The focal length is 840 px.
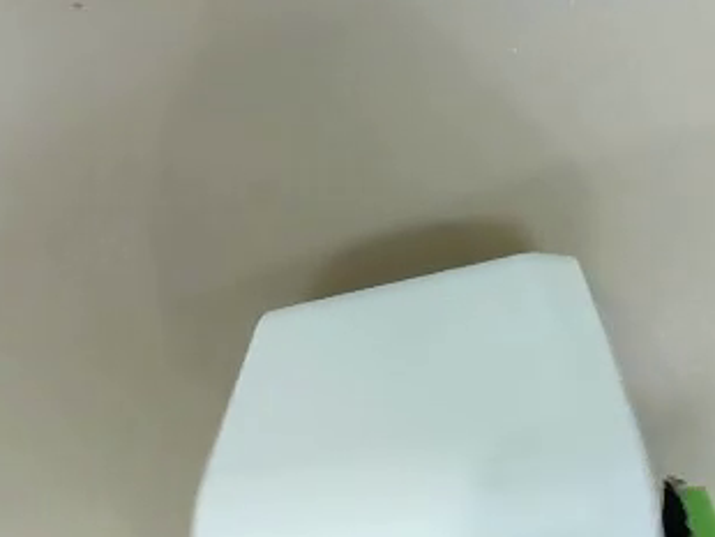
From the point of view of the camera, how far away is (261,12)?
0.116 meters

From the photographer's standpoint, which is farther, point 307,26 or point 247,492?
point 307,26

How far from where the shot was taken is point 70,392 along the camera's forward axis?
0.142m

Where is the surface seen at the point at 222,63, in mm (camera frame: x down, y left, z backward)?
(-30, 20, -119)

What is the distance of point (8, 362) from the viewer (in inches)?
5.47

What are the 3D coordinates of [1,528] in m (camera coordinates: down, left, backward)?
(0.053, 0.073, -0.155)

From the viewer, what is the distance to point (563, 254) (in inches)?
5.31

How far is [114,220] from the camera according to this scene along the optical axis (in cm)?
12.9

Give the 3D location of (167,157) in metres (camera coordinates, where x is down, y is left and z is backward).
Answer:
(-0.017, 0.029, -0.125)

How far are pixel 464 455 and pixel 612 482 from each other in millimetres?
16

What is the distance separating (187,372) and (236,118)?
4.5cm

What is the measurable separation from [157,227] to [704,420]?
10.8cm

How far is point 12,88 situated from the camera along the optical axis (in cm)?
11.9

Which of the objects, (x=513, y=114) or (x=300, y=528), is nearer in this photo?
(x=300, y=528)

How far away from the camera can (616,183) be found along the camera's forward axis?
13.0 centimetres

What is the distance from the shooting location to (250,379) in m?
0.110

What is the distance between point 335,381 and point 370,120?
4.1cm

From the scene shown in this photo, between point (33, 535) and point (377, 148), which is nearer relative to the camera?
point (377, 148)

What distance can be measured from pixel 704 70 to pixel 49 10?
0.332 ft

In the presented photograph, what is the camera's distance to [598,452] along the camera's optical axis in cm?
8.6

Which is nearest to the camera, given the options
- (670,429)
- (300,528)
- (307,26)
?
(300,528)

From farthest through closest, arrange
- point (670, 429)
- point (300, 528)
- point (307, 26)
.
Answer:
1. point (670, 429)
2. point (307, 26)
3. point (300, 528)

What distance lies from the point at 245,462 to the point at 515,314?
41 mm
